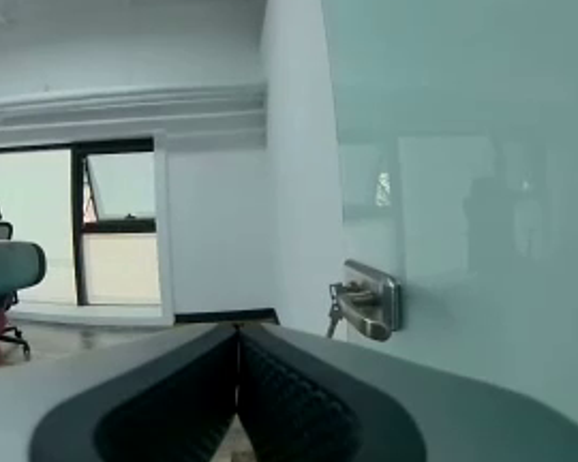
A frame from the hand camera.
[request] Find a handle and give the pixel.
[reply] 364,306
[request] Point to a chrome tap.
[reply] Not in the image.
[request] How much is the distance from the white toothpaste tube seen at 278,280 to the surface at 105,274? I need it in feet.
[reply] Not visible.
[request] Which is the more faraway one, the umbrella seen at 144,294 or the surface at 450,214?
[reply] Not visible.
